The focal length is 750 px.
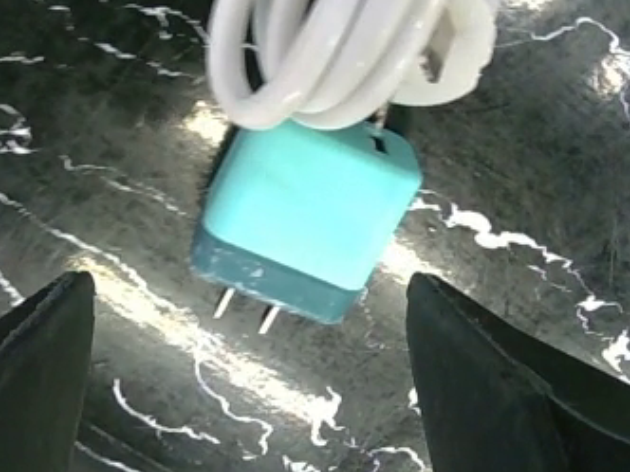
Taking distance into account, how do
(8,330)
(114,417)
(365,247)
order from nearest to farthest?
1. (8,330)
2. (365,247)
3. (114,417)

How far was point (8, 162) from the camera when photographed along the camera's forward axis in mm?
187

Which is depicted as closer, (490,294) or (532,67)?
(532,67)

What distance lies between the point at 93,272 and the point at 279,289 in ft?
0.20

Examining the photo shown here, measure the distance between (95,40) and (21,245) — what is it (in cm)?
6.4

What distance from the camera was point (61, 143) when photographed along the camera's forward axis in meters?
0.18

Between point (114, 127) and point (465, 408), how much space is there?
0.372ft

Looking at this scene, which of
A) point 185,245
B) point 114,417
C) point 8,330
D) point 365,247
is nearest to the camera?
point 8,330

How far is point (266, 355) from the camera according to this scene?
0.22m

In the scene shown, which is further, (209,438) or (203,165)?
(209,438)

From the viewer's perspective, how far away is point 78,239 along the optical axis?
0.20 meters

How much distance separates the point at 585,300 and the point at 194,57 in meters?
0.13

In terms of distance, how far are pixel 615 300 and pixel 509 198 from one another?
46mm

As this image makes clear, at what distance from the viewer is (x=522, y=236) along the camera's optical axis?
0.661 feet

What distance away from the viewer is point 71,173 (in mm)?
189

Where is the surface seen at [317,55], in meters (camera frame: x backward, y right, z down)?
(-0.131, 0.000, -0.032)

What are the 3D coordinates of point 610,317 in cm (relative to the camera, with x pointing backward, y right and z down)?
(-21.6, 8.2, 2.3)

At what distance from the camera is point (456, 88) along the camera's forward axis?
15.1 centimetres

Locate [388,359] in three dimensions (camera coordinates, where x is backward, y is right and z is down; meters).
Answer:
(-0.223, 0.021, 0.036)

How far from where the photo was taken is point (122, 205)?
194 mm

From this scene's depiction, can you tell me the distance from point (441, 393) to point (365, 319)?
0.09 metres

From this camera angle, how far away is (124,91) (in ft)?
0.58

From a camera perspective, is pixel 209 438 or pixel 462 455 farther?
pixel 209 438
